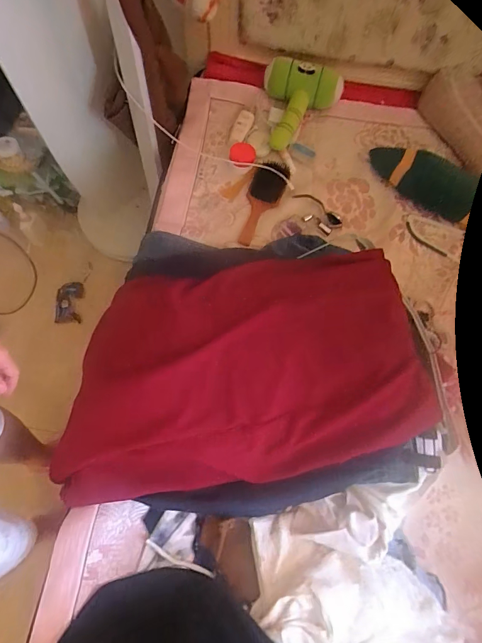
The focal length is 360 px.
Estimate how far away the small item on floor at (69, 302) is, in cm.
119.3
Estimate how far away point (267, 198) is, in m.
0.817
